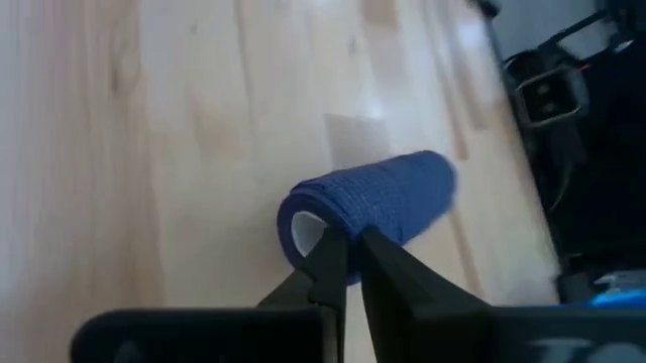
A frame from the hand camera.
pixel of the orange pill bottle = Not found
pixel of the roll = (373, 206)
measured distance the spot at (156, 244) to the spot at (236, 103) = 0.073 meters
